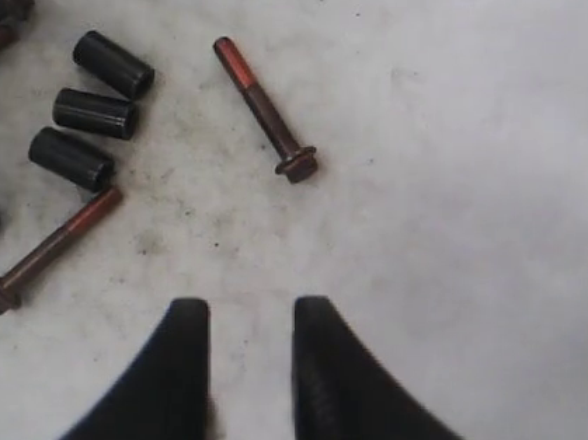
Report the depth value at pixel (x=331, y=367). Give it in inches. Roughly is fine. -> Looks like 4 in.
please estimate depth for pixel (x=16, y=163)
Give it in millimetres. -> 314 mm.
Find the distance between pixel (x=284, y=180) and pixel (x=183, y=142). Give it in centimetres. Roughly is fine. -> Roughly 5 cm.
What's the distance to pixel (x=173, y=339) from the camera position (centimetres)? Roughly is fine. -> Somewhere near 10 cm.
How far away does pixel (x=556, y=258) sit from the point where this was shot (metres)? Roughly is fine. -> I'd say 0.30 m.
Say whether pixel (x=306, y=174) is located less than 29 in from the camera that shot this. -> Yes
